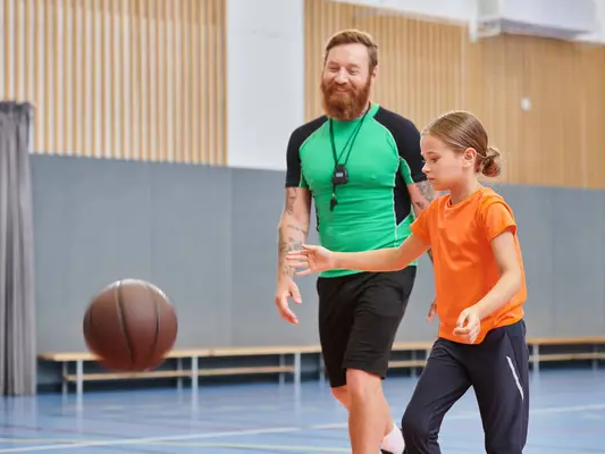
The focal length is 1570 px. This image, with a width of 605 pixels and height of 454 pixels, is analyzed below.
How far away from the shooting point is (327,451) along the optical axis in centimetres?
939

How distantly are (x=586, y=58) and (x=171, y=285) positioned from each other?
8.41 meters

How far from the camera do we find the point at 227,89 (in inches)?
754

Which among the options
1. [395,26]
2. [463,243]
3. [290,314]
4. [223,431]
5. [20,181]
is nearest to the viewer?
[463,243]

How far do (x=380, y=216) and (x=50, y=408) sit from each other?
8652 millimetres

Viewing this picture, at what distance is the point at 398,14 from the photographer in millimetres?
21122

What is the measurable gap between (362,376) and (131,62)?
491 inches

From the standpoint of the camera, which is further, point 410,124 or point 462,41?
point 462,41

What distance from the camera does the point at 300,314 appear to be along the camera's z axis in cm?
1993

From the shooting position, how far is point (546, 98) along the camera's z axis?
76.8 feet

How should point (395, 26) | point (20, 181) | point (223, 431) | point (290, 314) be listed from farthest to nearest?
1. point (395, 26)
2. point (20, 181)
3. point (223, 431)
4. point (290, 314)

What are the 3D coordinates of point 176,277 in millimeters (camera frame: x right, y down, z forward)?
(-1494, 599, 18609)

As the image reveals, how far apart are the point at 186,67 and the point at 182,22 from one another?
1.79 feet

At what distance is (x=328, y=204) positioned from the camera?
6.63 meters

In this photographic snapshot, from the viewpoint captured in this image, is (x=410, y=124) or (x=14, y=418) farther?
(x=14, y=418)

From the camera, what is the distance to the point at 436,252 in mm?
5401

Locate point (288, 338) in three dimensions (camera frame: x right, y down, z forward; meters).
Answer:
(-0.17, 1.41, 19.79)

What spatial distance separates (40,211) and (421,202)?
1128 centimetres

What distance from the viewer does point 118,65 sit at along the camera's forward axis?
1809cm

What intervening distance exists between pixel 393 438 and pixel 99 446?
149 inches

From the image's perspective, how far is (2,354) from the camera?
53.9 ft

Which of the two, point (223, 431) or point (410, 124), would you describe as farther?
point (223, 431)

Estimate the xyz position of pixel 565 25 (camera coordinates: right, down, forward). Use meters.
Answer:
(3.83, -2.93, 22.76)
